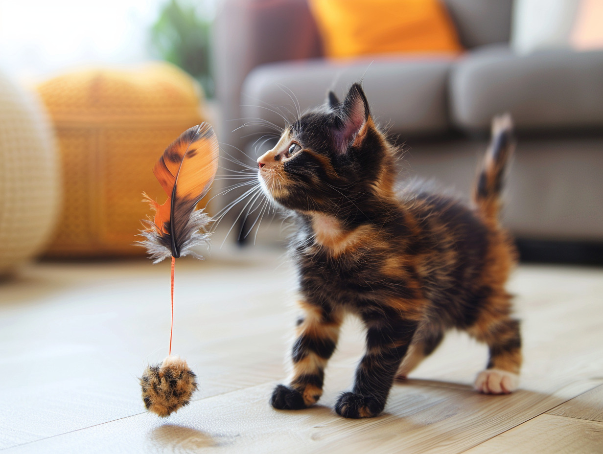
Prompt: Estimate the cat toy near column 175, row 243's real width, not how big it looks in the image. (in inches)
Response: 1.7 inches

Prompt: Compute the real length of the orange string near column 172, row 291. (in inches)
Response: 2.6 inches

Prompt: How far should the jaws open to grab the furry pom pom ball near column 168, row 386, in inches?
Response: 1.6 inches

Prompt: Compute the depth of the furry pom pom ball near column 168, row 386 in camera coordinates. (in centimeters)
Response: 63.0 centimeters

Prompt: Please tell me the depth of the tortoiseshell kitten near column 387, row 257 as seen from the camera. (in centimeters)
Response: 67.6 centimeters

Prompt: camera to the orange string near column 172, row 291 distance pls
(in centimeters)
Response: 62.3 centimeters

